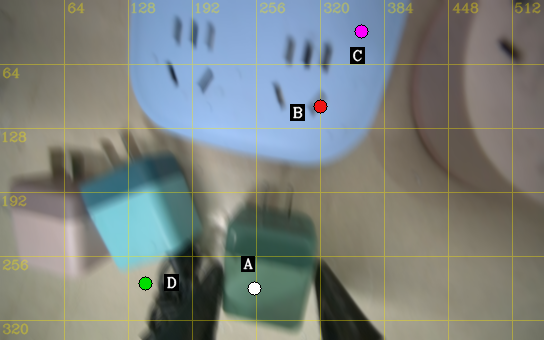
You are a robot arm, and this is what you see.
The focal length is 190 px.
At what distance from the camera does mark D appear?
126 mm.
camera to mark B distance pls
67 mm.
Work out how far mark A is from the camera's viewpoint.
74 mm.
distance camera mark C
63 mm.
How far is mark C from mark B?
25 mm.
